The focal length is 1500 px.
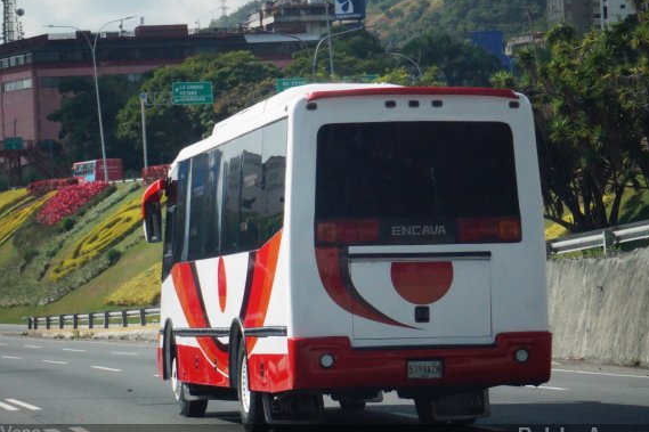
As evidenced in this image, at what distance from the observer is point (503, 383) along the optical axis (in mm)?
13761

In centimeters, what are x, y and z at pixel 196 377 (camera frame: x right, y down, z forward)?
(-149, 189, 1760)

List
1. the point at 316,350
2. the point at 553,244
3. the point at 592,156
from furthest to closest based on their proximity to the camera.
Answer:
1. the point at 592,156
2. the point at 553,244
3. the point at 316,350

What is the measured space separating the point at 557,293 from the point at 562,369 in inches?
175

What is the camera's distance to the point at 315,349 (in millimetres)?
13497

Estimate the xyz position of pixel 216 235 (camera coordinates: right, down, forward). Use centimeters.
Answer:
(-120, 22, 1671)

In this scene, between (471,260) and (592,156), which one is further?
(592,156)

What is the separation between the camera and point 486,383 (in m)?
13.8

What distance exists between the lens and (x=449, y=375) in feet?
44.7

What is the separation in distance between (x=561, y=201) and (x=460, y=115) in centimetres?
3371

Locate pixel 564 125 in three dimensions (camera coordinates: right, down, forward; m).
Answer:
(6.81, -2.56, 42.79)

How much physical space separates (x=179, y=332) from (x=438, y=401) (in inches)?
202

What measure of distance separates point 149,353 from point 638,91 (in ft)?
49.8

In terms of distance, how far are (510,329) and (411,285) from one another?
1005mm

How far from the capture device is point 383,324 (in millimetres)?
13644

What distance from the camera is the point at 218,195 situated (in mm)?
16642

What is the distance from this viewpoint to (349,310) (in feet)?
44.7

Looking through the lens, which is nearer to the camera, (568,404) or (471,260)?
(471,260)

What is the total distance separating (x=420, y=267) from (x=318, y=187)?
1181mm

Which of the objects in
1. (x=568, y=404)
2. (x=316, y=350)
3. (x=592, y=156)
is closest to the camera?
(x=316, y=350)

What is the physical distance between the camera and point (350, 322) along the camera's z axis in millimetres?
13613

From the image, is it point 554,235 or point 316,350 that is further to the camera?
point 554,235

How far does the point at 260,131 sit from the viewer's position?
15.0m
